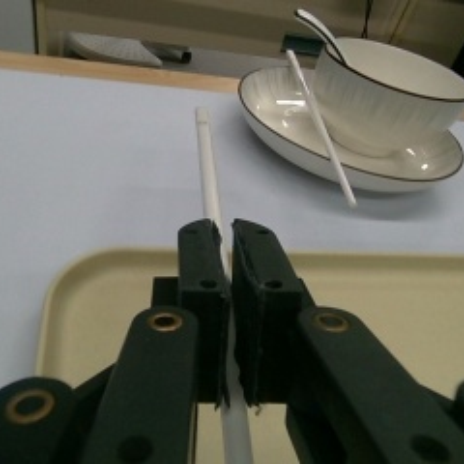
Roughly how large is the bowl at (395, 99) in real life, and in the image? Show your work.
Real size: about 10.0 cm
Edge pixels: (314, 78), (451, 124)
Size in the image = sqrt((451 - 314)^2 + (124 - 78)^2) = 145 px
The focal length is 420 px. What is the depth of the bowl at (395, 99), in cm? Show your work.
Distance = focal length * real size / size in the image = 420 * 10.0 / 145 = 29.0 cm
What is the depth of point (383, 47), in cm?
34.9
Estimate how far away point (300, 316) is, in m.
0.07
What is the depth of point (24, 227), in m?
0.22
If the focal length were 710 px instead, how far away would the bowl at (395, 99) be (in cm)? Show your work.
Distance = focal length * real size / size in the image = 710 * 10.0 / 145 = 49.0 cm
